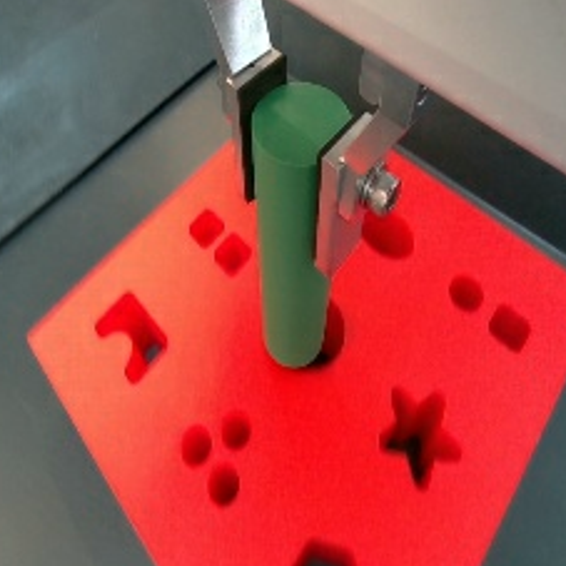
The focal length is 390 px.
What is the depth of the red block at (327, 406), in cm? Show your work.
Actual size ≈ 23.2 cm
Edge pixels: (110, 254), (498, 526)
Size in the image = √((498 − 110)² + (526 − 254)²) = 474 px
Depth = focal length × actual size / size in the image = 390 × 23.2 / 474 = 19.1 cm
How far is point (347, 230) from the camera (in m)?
0.126
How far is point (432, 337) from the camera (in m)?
0.203
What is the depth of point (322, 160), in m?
0.109
